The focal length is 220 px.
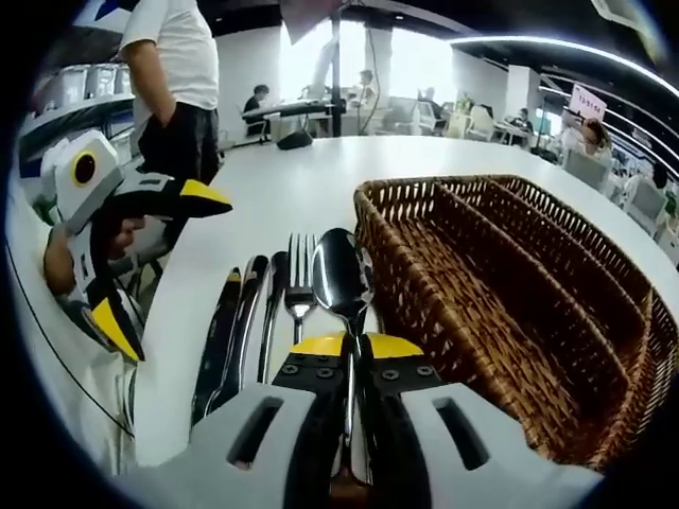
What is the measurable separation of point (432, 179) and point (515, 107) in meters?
5.974

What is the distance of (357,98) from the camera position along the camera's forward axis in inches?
85.17

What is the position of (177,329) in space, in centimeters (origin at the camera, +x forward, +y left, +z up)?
(12.0, 13.1, -7.0)

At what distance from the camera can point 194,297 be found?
14.7cm

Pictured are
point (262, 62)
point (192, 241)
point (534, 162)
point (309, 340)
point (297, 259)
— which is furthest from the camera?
point (262, 62)

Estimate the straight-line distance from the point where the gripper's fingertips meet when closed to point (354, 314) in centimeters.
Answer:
1.3

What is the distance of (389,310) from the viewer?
5.42 inches

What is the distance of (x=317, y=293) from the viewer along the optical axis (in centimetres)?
14.2

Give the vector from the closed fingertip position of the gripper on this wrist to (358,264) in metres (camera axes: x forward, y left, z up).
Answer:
(0.018, 0.007, 0.037)

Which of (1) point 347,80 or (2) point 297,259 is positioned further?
(1) point 347,80

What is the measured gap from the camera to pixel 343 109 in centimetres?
77.4

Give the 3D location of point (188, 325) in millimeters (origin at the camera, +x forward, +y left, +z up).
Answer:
(125, 122, -66)

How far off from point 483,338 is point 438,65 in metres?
5.223

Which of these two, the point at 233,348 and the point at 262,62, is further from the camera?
the point at 262,62

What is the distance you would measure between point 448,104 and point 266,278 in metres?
4.737

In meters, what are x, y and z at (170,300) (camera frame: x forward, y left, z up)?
(0.140, 0.156, -0.055)

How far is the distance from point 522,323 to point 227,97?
446.9 cm

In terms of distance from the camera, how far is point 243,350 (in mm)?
113

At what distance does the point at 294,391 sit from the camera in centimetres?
6.1

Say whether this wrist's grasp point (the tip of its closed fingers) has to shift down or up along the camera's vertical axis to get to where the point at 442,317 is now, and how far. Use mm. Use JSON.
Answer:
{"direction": "up", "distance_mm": 21}

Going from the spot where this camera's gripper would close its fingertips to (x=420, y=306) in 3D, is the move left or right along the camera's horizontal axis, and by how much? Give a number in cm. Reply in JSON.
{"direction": "right", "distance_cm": 2.2}

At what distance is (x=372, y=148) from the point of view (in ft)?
1.626

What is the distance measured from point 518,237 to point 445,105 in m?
4.499

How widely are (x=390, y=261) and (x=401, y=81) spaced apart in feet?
15.310

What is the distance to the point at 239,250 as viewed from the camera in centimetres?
19.6

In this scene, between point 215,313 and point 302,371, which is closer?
point 302,371

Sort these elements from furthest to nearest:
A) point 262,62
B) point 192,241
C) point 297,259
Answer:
point 262,62, point 192,241, point 297,259
